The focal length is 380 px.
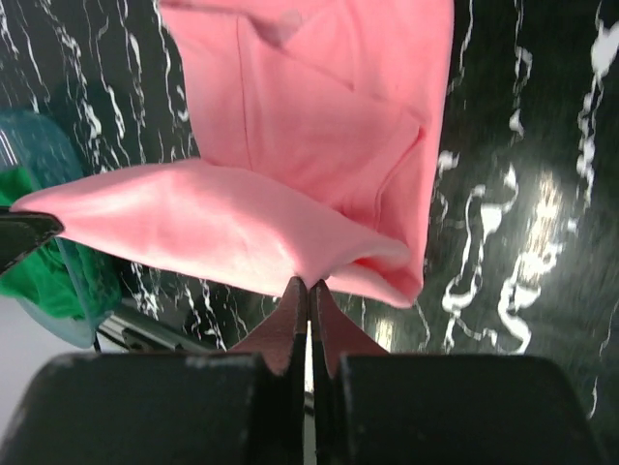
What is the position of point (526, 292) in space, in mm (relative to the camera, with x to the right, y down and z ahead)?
(147, 38, 259)

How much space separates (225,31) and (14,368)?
0.750 m

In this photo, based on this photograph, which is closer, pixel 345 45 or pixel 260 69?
pixel 345 45

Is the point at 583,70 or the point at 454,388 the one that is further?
the point at 583,70

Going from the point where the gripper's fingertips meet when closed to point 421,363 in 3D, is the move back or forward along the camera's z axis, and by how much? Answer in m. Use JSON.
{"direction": "back", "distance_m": 0.116}

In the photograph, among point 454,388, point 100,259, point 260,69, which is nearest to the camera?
point 454,388

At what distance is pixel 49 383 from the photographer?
33 millimetres

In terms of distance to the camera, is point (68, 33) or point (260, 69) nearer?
point (260, 69)

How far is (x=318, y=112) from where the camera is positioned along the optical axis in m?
0.279

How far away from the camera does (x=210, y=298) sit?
468 millimetres

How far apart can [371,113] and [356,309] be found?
0.175m

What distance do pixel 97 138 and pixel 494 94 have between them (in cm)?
43.6

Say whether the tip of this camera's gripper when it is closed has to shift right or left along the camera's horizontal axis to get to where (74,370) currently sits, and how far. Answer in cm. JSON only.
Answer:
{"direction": "left", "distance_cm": 1.9}

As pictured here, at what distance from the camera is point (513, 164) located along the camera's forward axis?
0.231 m

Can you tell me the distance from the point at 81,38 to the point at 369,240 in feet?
1.284

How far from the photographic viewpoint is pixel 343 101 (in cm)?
26.6

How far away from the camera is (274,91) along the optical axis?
289 mm

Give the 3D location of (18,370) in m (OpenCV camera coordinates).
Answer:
(-0.551, 0.250, 0.701)

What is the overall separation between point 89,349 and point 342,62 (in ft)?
1.744

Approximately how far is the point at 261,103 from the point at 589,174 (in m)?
0.226

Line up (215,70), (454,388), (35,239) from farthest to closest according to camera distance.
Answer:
(215,70) > (35,239) > (454,388)

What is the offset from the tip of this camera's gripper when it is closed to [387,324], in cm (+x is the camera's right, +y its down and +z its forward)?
(6.8, 5.8, 18.7)

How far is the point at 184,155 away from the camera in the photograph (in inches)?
15.15

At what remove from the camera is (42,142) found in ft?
1.684

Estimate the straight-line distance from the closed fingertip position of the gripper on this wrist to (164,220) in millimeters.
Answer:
102

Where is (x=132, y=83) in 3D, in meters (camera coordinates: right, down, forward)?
(-0.184, -0.155, 0.380)

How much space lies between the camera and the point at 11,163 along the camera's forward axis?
581 millimetres
